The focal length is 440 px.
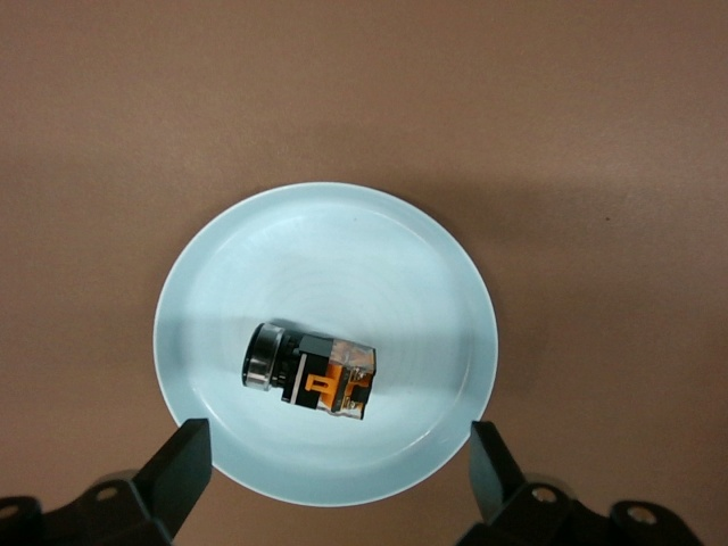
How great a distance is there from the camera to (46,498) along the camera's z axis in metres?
0.275

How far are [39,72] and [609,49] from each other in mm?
292

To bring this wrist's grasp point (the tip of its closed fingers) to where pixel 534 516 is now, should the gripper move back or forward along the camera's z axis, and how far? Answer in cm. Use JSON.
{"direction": "back", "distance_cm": 6.8}

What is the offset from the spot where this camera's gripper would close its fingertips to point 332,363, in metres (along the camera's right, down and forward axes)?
(-0.007, -0.019, 0.057)

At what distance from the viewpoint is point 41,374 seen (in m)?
0.258

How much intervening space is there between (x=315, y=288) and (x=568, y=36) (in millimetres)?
185

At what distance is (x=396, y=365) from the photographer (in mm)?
254

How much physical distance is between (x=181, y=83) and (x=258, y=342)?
0.458 ft

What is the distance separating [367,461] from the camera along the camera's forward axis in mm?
264

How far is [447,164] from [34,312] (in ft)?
0.812

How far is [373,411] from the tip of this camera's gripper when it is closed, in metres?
0.098

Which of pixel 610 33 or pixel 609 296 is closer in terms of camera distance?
pixel 610 33

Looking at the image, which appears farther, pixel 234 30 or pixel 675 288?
pixel 675 288

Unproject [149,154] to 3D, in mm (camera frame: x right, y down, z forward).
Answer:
(-116, -66, 233)

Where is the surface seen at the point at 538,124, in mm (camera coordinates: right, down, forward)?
(90, -81, 232)

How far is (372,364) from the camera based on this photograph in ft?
0.754

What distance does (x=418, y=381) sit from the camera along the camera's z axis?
255 mm

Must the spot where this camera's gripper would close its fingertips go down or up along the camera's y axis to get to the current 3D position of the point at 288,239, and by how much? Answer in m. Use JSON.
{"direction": "up", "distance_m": 0.083}

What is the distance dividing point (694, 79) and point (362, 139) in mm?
176

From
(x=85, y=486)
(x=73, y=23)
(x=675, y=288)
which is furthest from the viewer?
(x=85, y=486)

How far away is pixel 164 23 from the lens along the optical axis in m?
0.220

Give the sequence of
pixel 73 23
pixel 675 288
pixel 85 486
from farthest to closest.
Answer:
pixel 85 486 > pixel 675 288 > pixel 73 23

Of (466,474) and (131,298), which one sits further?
(466,474)

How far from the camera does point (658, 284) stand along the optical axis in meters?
0.251

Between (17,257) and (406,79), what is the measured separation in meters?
0.234

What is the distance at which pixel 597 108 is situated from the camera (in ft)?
0.756

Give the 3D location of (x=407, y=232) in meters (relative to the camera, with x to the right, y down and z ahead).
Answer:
(0.021, -0.024, 0.232)
